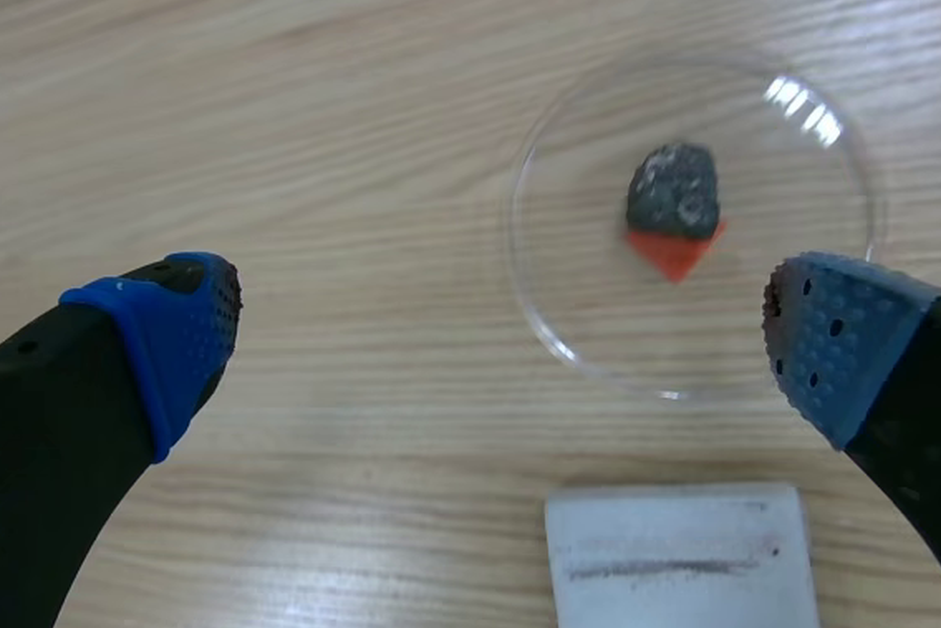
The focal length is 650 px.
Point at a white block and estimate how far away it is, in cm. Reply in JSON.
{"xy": [685, 582], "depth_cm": 15.8}
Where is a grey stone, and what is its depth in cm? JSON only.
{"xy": [673, 186], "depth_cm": 15.6}
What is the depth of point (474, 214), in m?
0.193
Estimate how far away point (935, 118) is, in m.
0.153
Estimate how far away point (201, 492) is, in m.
0.226
